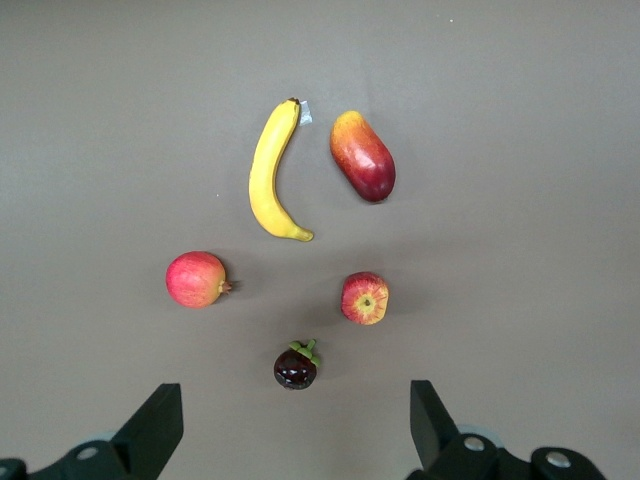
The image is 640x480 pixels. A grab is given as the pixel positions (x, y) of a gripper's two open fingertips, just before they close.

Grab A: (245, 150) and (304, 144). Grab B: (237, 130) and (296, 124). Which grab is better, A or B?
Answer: A

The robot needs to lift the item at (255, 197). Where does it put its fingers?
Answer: [[245, 178], [287, 173]]

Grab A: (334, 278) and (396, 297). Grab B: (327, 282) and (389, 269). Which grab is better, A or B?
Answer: A

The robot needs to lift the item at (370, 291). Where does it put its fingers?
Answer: [[332, 302], [394, 287]]

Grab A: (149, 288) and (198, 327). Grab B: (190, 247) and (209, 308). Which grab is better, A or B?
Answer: B

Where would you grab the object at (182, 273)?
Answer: [[176, 252], [219, 303]]

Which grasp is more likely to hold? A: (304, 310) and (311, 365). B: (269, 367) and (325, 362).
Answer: B

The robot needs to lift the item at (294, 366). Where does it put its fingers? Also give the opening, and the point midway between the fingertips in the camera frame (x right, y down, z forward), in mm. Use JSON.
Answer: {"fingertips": [[269, 358], [325, 368]], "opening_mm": 83, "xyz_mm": [-38, 174, 566]}

